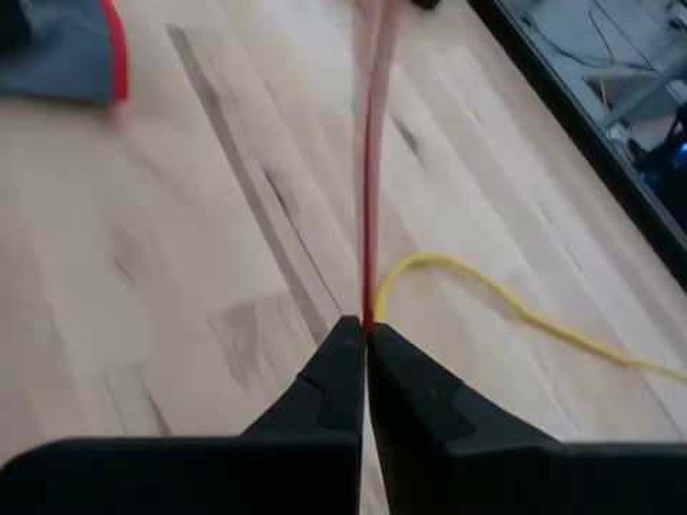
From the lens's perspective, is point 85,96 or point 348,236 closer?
point 85,96

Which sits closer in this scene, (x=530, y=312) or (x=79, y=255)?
(x=79, y=255)

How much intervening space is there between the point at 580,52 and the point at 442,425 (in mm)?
3947

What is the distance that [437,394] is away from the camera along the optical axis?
71 millimetres

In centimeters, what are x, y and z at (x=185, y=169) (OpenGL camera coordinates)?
(-7.2, 4.0, -20.8)

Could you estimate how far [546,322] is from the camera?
28.2cm

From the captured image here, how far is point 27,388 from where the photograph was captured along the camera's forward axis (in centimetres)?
13.8

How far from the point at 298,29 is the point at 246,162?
5.36 inches

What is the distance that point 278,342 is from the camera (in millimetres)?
188

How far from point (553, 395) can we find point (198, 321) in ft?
0.638

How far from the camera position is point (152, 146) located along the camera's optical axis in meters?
0.206

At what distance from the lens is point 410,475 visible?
72 millimetres

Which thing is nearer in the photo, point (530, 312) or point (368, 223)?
point (368, 223)

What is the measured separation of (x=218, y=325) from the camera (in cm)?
17.9

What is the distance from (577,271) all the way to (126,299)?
0.298 meters

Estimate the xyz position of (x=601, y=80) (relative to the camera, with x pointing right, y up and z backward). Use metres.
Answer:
(1.770, 1.214, -3.234)

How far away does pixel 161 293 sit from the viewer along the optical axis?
0.570 ft

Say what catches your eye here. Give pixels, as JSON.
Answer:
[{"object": "thin red strand", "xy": [371, 172]}]
